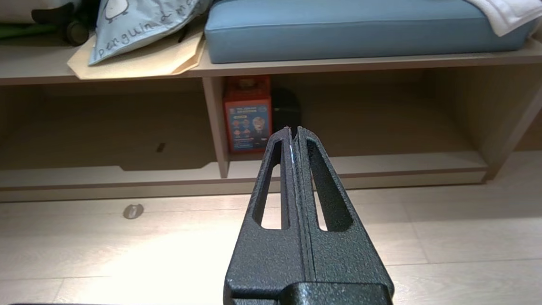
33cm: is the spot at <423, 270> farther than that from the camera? Yes
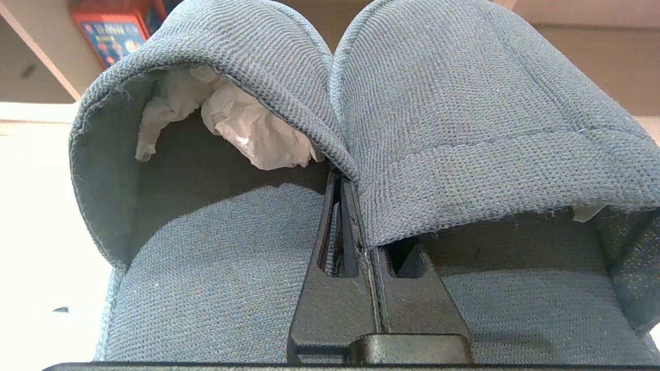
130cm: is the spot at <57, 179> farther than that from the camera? No
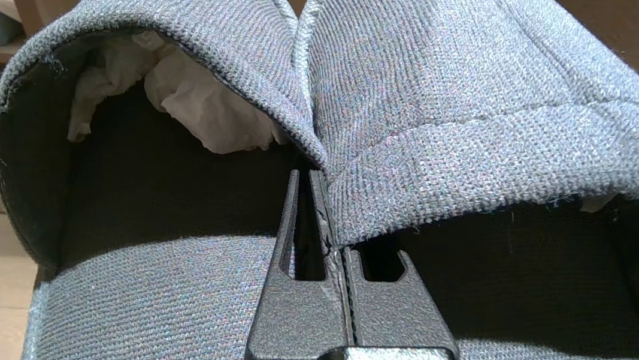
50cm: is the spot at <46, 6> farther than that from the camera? Yes
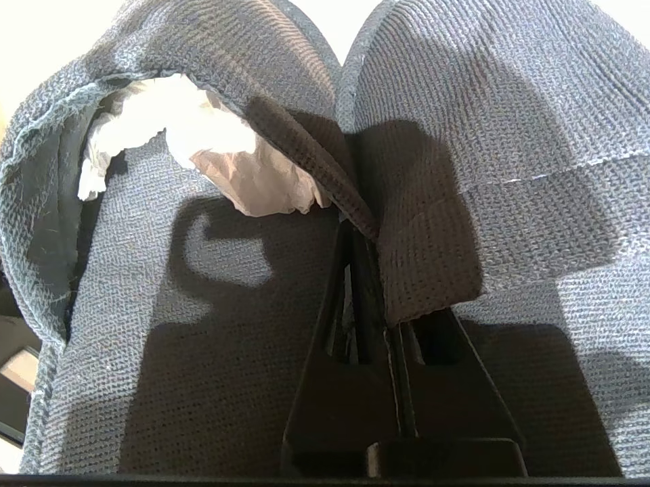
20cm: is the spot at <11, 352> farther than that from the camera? Yes
